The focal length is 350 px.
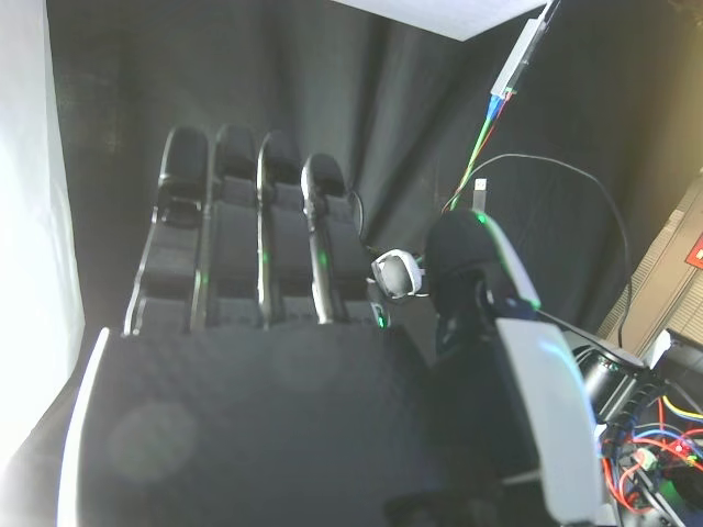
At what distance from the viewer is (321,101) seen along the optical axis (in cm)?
69.6

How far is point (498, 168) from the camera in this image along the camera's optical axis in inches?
30.58

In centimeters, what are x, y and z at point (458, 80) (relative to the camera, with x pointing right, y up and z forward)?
(20.6, 39.7, 67.2)

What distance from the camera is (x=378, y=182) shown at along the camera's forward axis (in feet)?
2.55

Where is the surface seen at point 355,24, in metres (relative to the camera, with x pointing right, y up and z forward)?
(0.004, 0.472, 0.621)

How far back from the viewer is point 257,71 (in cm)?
67.3

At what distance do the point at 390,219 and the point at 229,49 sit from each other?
1.544 ft

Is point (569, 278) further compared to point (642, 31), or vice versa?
point (569, 278)

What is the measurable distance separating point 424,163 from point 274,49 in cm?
37.1

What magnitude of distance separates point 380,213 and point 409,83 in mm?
271

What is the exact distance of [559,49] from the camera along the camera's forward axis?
681 mm

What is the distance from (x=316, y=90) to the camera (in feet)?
2.25

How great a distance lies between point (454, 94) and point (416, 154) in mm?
133

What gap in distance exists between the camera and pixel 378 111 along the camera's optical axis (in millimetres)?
700

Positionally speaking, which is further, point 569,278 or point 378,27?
point 569,278

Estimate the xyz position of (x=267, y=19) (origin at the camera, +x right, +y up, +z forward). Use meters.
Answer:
(-0.158, 0.487, 0.624)

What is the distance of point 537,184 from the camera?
808 millimetres

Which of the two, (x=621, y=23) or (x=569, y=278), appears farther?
(x=569, y=278)

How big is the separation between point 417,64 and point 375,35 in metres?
0.10

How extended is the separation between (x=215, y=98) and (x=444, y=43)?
0.46 metres

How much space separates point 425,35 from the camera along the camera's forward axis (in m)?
0.63
